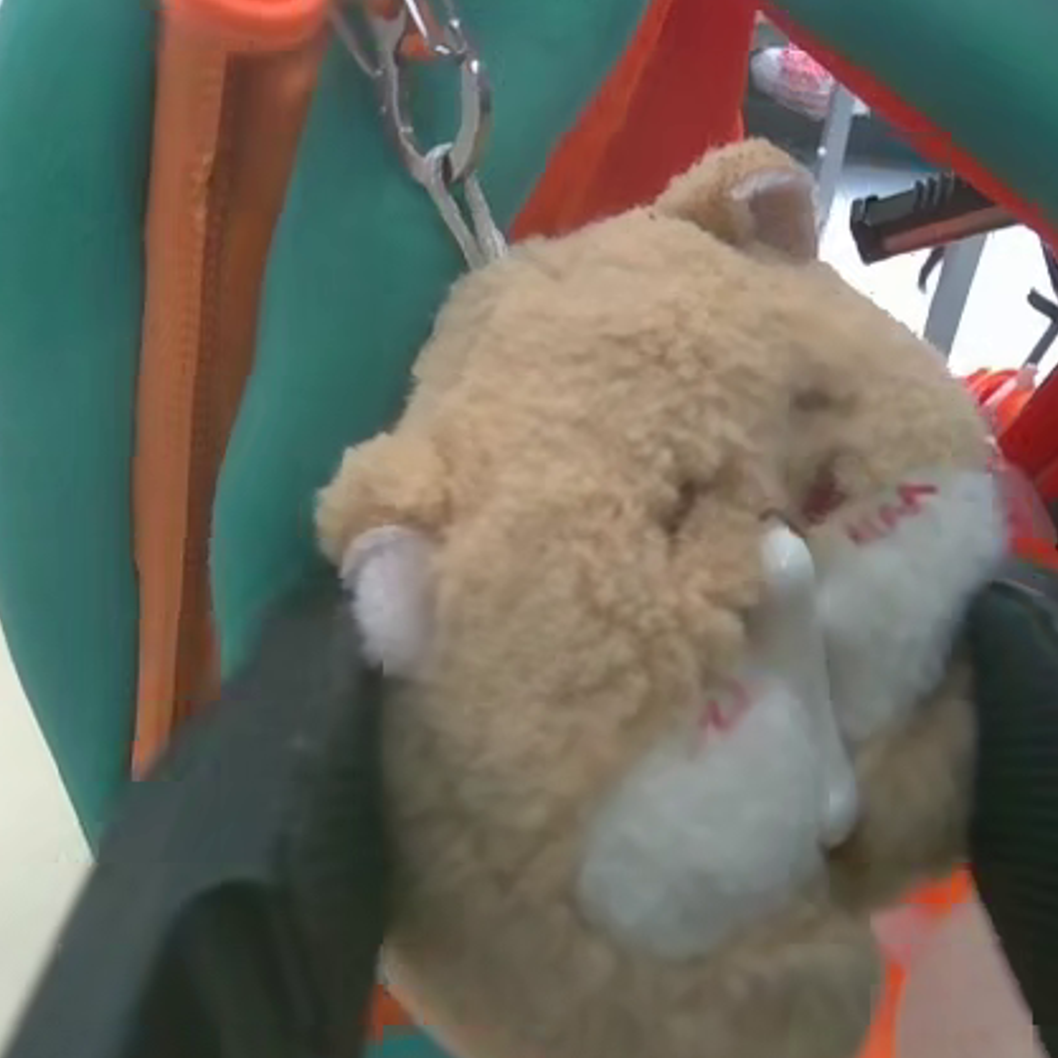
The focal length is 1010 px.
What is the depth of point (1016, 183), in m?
0.117
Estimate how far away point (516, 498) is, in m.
0.071
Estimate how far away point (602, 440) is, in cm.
7.5
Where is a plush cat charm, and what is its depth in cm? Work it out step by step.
Location: (686, 627)
Opposite edges: (389, 679), (979, 591)
Size in pixels = sqrt((979 - 389)**2 + (679 - 591)**2) = 597 px
Real size ~ 4.6 cm
Depth = focal length * real size / size in pixels = 1010 * 4.6 / 597 = 7.8 cm
